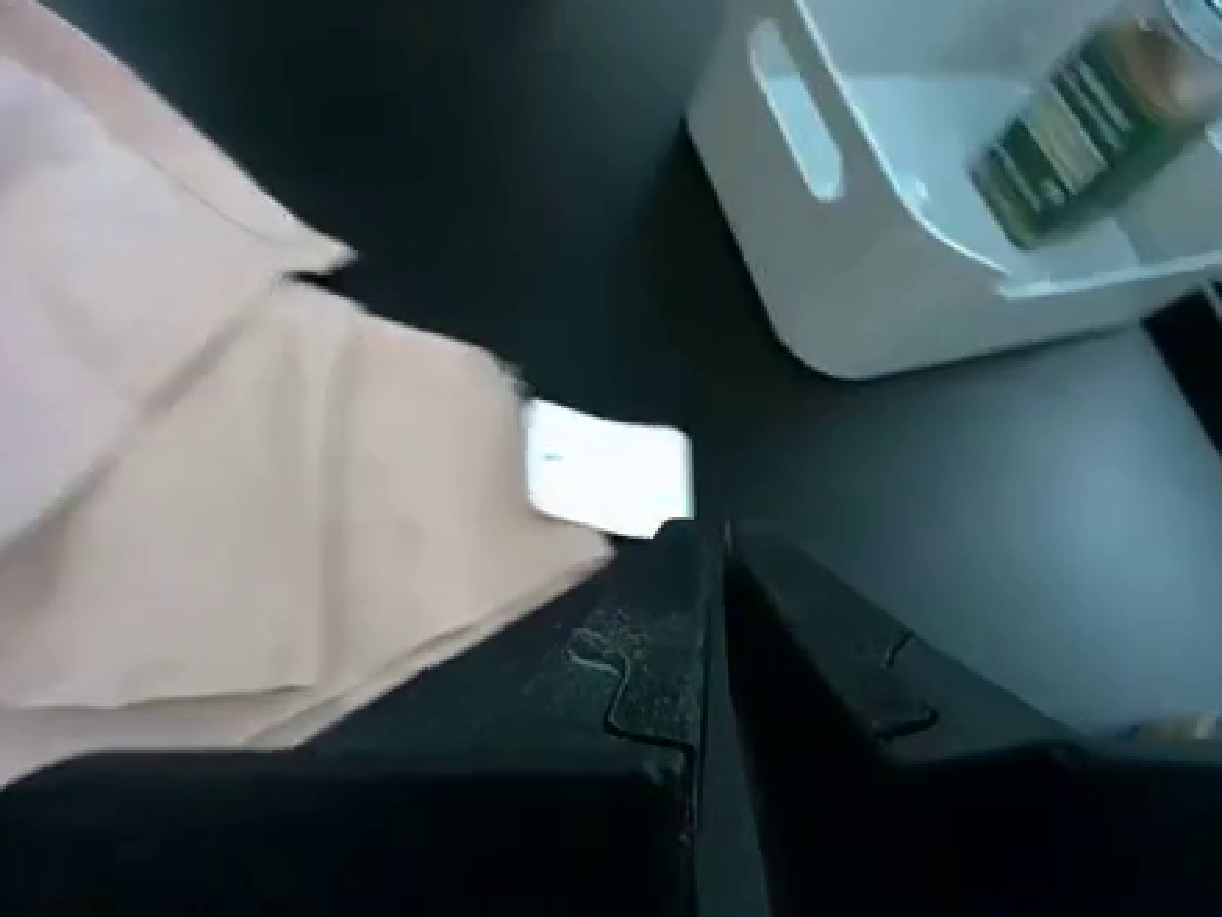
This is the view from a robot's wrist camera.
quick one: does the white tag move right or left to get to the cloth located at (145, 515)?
left
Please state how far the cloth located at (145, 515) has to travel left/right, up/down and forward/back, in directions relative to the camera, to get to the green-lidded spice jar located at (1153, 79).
right by 272 mm, up by 127 mm and forward by 79 mm
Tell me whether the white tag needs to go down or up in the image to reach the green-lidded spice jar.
up
